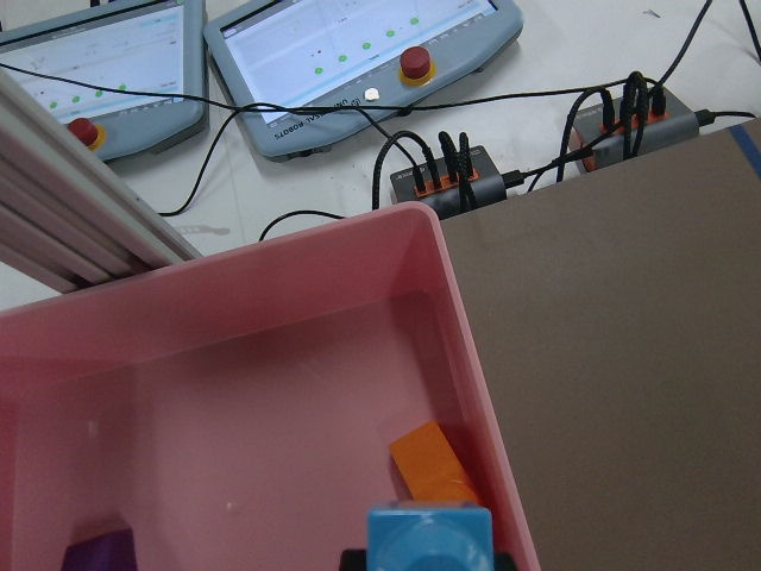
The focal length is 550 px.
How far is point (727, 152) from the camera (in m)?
0.379
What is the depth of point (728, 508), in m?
0.299
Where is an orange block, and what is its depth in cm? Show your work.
Pixel: (434, 475)
Opposite edges: (409, 488), (458, 460)
Size in the image = sqrt((458 - 409)^2 + (488 - 460)^2) = 56 px
Real size ≈ 3.0 cm
Depth = focal length * real size / size in the image = 550 * 3.0 / 56 = 29.5 cm
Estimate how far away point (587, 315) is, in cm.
35.2
